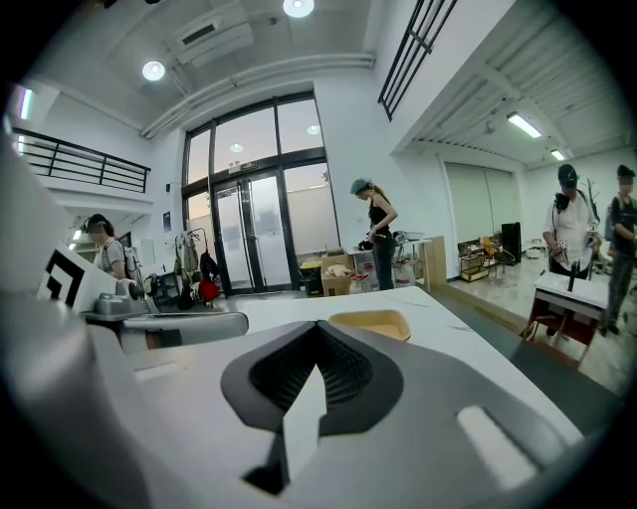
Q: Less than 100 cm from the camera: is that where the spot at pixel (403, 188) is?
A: No
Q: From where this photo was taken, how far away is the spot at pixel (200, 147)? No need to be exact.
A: 291 cm
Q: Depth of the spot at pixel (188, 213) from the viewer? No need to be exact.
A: 307 cm
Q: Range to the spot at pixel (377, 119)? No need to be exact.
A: 243 cm
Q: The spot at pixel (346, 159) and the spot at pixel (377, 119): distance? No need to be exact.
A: 120 cm
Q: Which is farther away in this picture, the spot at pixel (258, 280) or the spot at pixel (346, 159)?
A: The spot at pixel (258, 280)
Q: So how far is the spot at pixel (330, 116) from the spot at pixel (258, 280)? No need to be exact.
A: 387 cm
